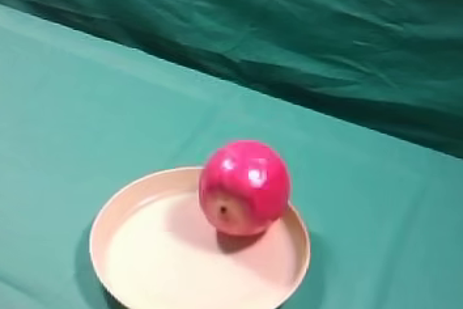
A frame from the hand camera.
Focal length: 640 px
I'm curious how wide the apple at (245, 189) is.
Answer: About 0.073 metres.
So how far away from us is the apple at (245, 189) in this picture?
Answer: About 0.494 metres.
